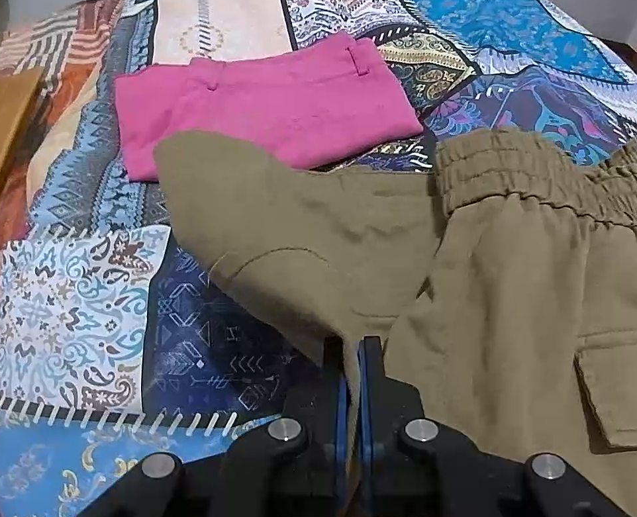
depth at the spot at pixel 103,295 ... 225 millimetres.
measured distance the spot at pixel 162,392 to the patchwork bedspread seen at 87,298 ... 78 millimetres.
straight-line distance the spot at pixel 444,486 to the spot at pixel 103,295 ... 226 millimetres.
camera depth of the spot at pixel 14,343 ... 191 millimetres.
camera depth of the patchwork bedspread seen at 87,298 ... 221 millimetres.
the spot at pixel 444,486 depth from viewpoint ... 61 millimetres.
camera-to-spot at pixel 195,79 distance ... 377 millimetres.
